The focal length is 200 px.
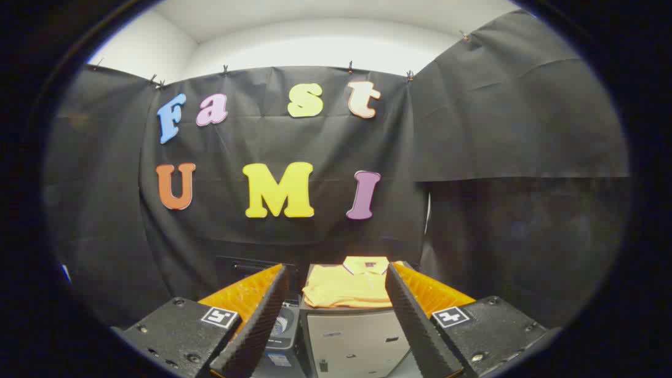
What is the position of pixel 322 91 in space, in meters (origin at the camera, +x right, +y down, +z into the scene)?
(-0.083, -0.649, 1.024)

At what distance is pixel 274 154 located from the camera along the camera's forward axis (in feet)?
3.17

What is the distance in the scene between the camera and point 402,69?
1.10 meters

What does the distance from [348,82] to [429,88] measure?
487mm

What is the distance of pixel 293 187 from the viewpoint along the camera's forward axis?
971mm

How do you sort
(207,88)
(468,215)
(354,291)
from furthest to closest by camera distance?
(207,88), (468,215), (354,291)

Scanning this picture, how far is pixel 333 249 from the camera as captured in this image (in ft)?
3.35

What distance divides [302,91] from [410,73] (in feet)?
2.54

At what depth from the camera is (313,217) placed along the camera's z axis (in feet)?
3.27

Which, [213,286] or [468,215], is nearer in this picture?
[468,215]

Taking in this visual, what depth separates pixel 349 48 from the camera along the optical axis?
106.1cm

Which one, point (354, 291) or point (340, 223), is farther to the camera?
point (340, 223)

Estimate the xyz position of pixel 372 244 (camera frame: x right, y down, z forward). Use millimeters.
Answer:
(200, 348, 1037)

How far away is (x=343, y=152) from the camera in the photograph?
1.02 metres

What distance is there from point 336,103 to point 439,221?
0.91 m

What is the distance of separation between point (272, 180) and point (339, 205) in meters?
0.37

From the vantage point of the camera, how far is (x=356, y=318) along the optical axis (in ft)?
1.24
